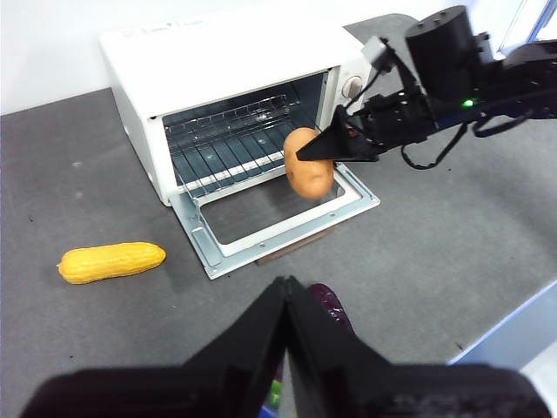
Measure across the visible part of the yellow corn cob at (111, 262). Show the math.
True size ≈ 4.4 cm
Edge pixels: (109, 244), (113, 276)
Size in the image = √((113 - 109)² + (276 - 244)²) = 32 px
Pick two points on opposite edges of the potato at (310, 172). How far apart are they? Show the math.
True size ≈ 9.7 cm
Edge pixels: (291, 132), (322, 195)
Size in the image = √((322 - 291)² + (195 - 132)²) = 70 px
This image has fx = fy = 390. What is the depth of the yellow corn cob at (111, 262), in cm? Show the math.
Depth = focal length · true size / size in the image = 390 · 4.4 / 32 = 53.6 cm
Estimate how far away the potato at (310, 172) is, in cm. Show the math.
Depth = focal length · true size / size in the image = 390 · 9.7 / 70 = 54.0 cm
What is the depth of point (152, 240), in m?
0.602
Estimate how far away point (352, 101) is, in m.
0.618
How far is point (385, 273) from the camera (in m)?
0.595
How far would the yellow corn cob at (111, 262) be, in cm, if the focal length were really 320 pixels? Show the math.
Depth = focal length · true size / size in the image = 320 · 4.4 / 32 = 44.0 cm
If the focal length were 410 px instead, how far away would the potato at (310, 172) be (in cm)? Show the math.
Depth = focal length · true size / size in the image = 410 · 9.7 / 70 = 56.8 cm
